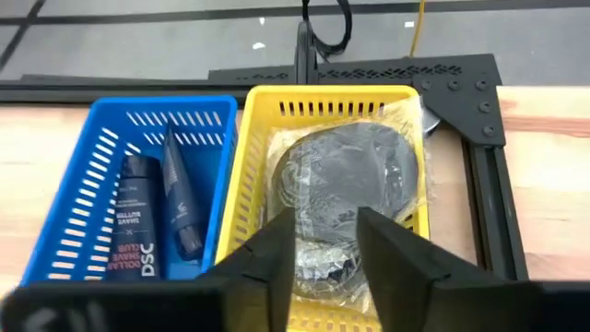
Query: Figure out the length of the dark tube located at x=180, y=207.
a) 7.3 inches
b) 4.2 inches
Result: b) 4.2 inches
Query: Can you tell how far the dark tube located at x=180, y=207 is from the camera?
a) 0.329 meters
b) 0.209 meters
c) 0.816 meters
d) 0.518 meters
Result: b) 0.209 meters
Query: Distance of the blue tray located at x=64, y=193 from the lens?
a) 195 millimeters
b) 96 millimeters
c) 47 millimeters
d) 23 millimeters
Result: a) 195 millimeters
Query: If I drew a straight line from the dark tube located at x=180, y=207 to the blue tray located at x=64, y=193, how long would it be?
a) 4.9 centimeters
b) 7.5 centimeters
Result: b) 7.5 centimeters
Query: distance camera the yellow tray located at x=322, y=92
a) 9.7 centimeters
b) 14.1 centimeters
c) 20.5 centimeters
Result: c) 20.5 centimeters
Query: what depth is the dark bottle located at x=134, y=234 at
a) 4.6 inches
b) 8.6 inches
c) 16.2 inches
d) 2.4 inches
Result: b) 8.6 inches
